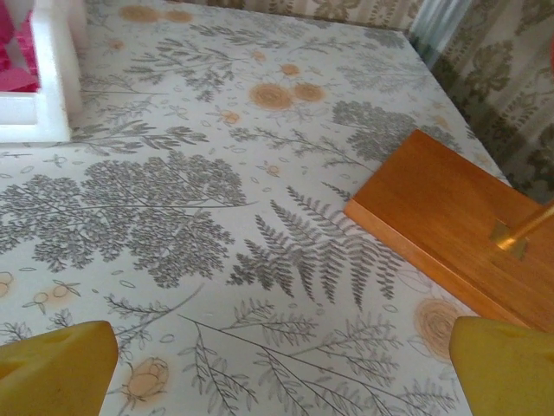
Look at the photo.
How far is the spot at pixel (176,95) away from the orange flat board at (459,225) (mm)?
The estimated distance from the orange flat board at (459,225) to the spot at pixel (176,95) is 251 millimeters.
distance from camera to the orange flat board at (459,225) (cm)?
The orange flat board at (459,225) lies at roughly 24.2 centimeters from the camera.
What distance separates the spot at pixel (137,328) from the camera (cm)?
The camera sees the spot at pixel (137,328) at a depth of 17.6 centimeters.
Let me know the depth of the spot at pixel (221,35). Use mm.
From where the picture was taken, the spot at pixel (221,35) is about 367 millimeters away.
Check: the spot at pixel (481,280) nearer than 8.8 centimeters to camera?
no
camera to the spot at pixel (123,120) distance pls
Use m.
From the lens, the spot at pixel (123,120) is about 0.263 meters away.
